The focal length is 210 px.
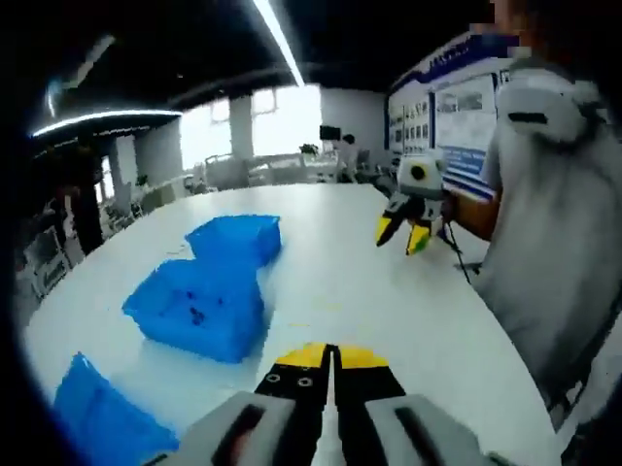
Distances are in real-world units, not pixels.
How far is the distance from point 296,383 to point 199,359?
17.1cm

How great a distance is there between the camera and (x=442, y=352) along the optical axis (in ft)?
0.580

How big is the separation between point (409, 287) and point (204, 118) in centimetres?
546.2

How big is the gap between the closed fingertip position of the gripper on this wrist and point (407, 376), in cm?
11.3

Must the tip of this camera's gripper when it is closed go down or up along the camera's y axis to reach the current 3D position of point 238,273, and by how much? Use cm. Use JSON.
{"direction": "up", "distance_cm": 2.3}

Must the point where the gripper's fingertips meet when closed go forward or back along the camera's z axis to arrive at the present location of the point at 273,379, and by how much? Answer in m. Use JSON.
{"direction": "back", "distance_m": 0.052}

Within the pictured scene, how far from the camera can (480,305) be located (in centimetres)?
23.2

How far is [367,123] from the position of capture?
3733 mm

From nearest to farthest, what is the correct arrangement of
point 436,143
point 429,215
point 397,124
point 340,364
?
point 340,364, point 429,215, point 436,143, point 397,124

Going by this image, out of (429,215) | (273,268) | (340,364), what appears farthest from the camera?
(273,268)

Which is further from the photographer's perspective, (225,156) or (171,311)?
(225,156)

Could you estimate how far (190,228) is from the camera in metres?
0.514

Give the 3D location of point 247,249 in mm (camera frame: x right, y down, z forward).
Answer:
(-126, -3, 312)

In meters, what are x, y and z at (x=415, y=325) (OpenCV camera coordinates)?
(0.107, 0.089, 0.217)

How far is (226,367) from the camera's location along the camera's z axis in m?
0.167

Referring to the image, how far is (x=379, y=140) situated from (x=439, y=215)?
4.425 metres

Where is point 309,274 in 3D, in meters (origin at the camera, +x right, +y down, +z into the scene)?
(-0.025, 0.035, 0.318)

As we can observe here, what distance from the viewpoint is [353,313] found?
0.795ft

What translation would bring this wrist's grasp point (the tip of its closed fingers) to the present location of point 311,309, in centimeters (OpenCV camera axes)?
(-1.5, 2.2, 12.6)

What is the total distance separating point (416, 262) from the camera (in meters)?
0.341

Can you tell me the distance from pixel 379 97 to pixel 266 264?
4714mm

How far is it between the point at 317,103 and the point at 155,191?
3811 mm

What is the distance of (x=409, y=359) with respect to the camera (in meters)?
0.177

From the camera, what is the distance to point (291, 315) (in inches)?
9.48

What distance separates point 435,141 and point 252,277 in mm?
2498

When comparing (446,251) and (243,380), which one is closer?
(243,380)

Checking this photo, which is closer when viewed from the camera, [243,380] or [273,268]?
[243,380]
